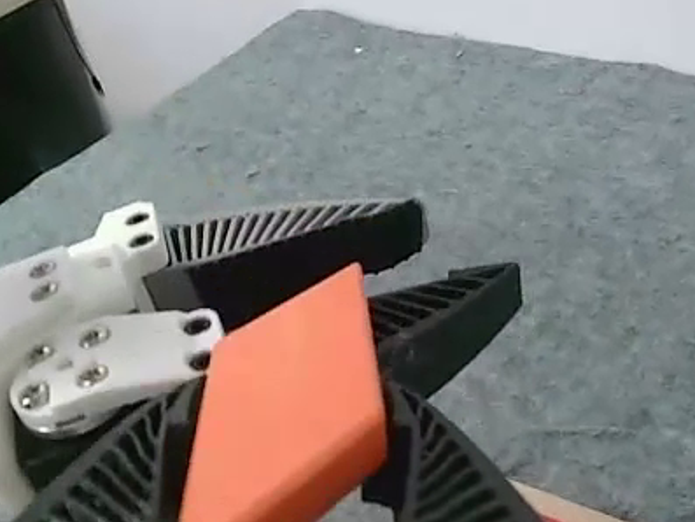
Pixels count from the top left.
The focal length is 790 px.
What's the distance to the spot at pixel (153,49) from the camera position in millimeters? Reply in plain English.
The spot at pixel (153,49) lies at roughly 1200 millimetres from the camera.
How far away from the viewer does the spot at pixel (181,519) sit in millimeters? Reply in plain English.
Measured from the camera, the spot at pixel (181,519) is 99 millimetres away.
Which object lies further away from the lens, the spot at pixel (573,232) or the spot at pixel (342,265)? Reply in plain English.
Of the pair the spot at pixel (573,232) and the spot at pixel (342,265), the one farther out is the spot at pixel (573,232).
What's the range from the camera to the spot at pixel (233,195) in millimeters? Reply in plain English.
Relative to the camera, the spot at pixel (233,195) sits at a depth of 605 millimetres.
What's the distance from my viewpoint to the spot at pixel (130,172) in millimeters? Reply in plain English.
From the viewpoint of this photo, the spot at pixel (130,172) is 670 millimetres away.
